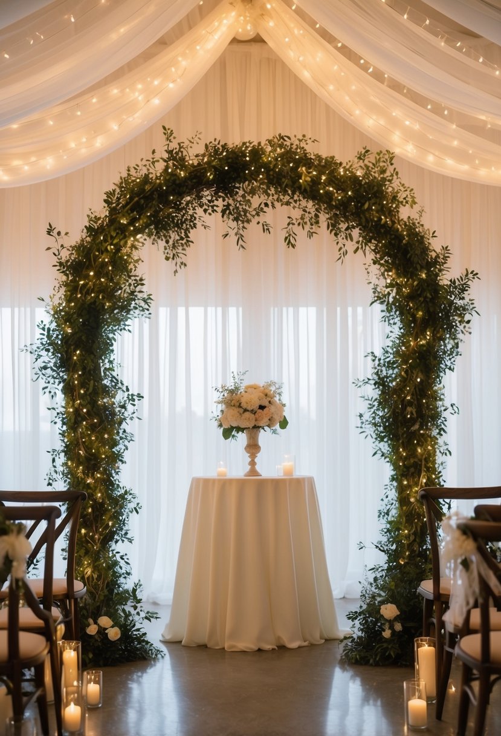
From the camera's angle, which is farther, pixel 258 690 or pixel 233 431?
pixel 233 431

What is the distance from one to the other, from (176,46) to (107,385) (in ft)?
7.10

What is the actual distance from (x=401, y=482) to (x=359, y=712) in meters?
1.50

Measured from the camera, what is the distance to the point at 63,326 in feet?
15.7

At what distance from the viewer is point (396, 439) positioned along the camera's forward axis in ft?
16.0

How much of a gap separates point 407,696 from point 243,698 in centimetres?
89

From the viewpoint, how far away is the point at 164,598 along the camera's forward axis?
659 centimetres

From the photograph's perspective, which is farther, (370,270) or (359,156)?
(370,270)

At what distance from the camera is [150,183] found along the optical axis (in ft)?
16.1

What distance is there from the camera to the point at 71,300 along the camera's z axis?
189 inches

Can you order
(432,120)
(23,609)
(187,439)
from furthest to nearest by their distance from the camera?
(187,439) > (432,120) > (23,609)

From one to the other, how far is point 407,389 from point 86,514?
2115 mm

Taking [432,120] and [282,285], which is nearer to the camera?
[432,120]

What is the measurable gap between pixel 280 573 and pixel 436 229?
12.0 ft

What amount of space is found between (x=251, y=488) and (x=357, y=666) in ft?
3.98

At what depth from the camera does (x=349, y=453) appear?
6832 millimetres

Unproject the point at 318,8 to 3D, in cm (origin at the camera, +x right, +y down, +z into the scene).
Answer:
(38, -198, 427)

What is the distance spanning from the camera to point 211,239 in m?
6.95

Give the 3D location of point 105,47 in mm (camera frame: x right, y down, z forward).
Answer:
(-789, -1740, 4227)

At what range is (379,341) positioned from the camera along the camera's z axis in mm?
6938

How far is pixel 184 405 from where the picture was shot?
680cm

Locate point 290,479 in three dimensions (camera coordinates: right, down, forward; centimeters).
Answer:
(26, 72, 500)

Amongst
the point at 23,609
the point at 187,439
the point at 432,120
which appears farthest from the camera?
the point at 187,439
